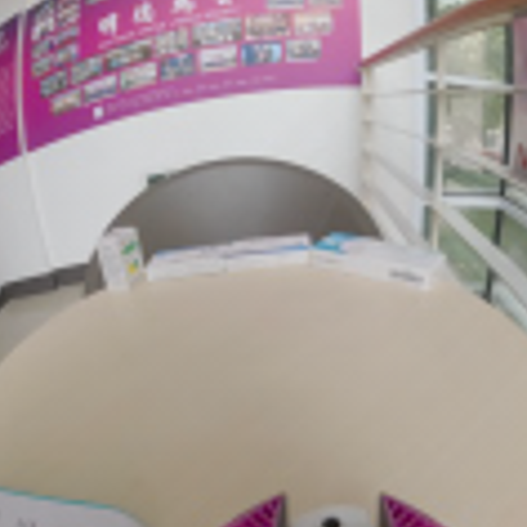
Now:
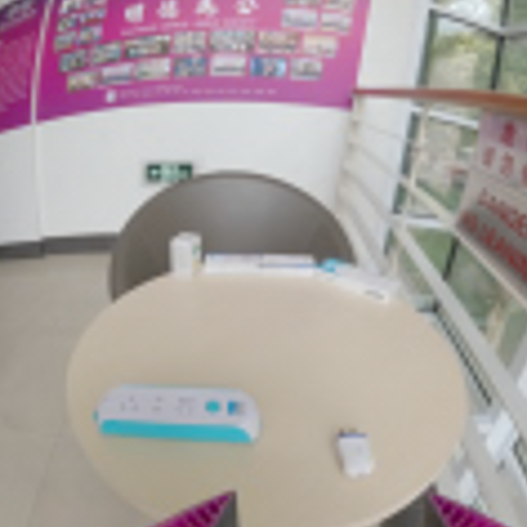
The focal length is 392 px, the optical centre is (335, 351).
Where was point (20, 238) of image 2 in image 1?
[30, 273]
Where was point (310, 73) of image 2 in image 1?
[308, 54]
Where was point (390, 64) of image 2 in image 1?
[394, 29]
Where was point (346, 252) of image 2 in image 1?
[371, 234]
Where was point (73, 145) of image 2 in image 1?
[69, 169]
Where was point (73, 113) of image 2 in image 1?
[64, 136]
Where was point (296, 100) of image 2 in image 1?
[299, 83]
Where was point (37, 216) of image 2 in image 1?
[45, 248]
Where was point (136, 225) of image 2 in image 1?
hidden
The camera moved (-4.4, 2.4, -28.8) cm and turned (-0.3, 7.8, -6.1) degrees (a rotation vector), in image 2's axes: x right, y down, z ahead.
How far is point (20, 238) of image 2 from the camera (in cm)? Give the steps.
In image 1: (30, 273)
Lens distortion: too large to triangulate
Estimated depth ~ 217.6 cm
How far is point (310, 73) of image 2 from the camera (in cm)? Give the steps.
In image 1: (308, 54)
Lens distortion: too large to triangulate
Estimated depth ~ 192.3 cm
